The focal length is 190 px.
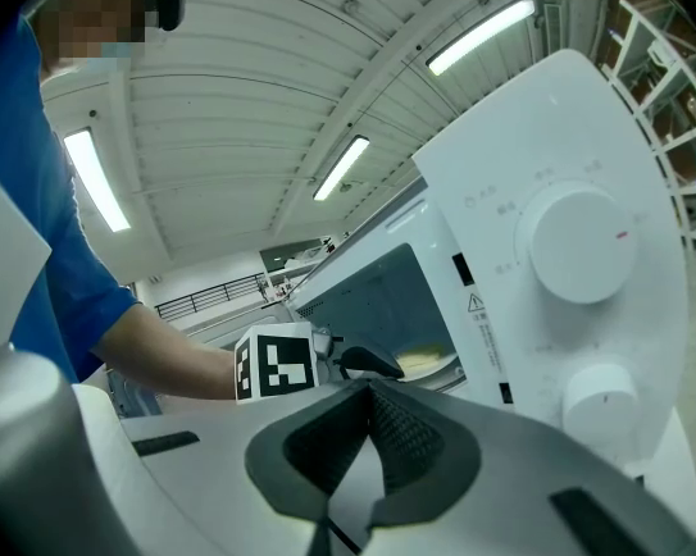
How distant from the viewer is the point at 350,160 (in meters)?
2.24

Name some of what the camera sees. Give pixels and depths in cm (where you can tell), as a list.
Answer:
- control panel (572, 246)
- plate (424, 364): 26.1 cm

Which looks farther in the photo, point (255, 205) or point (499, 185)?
point (255, 205)

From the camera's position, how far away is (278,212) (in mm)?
3293

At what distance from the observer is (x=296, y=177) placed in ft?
8.48

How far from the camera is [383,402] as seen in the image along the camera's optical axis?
0.271 ft

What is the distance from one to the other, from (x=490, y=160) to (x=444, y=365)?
10.09 inches

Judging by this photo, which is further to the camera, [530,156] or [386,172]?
[386,172]

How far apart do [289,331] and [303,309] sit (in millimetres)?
188

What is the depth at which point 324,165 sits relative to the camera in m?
2.54

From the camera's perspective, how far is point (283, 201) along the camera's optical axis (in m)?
3.07

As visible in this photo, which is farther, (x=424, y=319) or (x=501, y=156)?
(x=424, y=319)

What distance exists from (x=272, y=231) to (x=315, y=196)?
1396 mm

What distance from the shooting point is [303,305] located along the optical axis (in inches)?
12.76

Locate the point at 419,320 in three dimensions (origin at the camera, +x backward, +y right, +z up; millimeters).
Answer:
(-460, 179, -108)

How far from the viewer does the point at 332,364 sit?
20.8 centimetres

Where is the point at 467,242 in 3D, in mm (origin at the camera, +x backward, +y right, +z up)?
(-81, 55, 17)

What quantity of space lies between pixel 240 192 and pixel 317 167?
111.8cm
